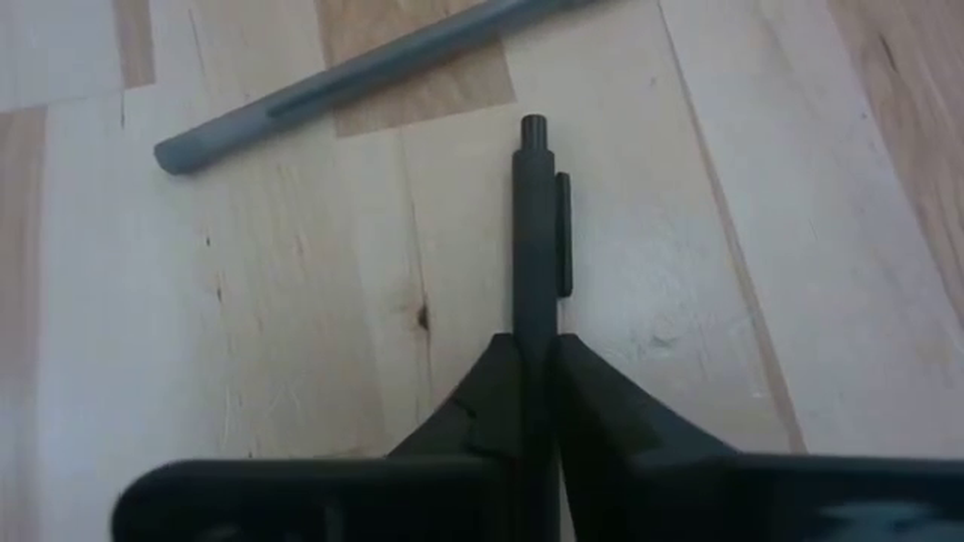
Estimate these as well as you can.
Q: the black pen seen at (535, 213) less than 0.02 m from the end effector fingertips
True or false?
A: False.
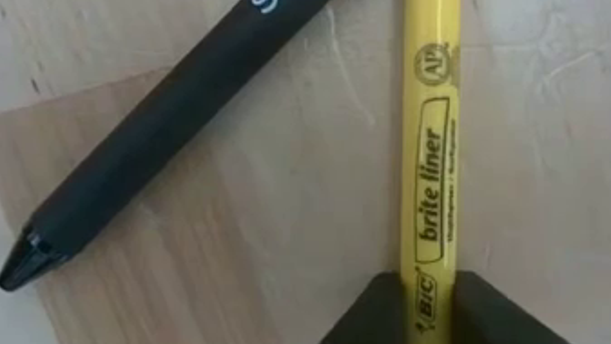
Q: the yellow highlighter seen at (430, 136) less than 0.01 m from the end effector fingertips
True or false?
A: False.
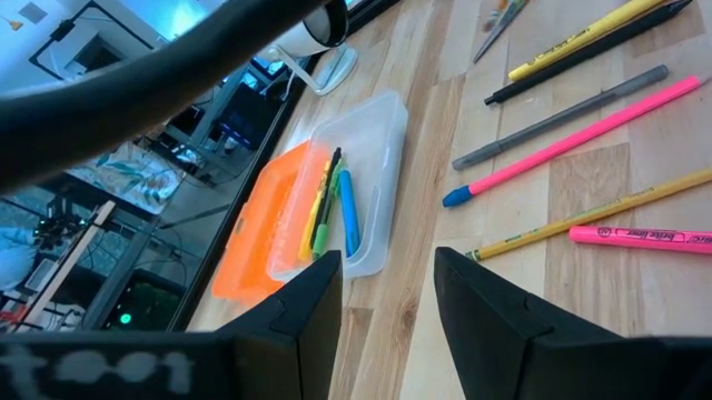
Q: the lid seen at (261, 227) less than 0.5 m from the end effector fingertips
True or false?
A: True.
